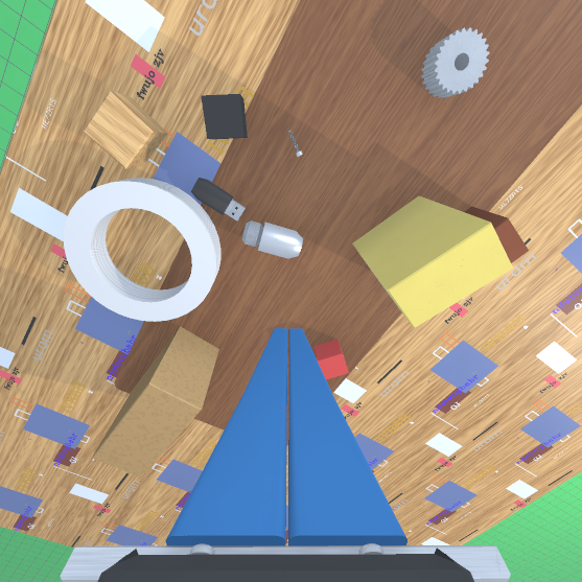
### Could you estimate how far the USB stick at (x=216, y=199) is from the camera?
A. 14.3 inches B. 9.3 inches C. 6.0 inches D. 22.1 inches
B

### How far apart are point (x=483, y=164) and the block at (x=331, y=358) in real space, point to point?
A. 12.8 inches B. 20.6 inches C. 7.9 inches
C

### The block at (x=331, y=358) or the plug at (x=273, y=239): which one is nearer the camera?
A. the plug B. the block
A

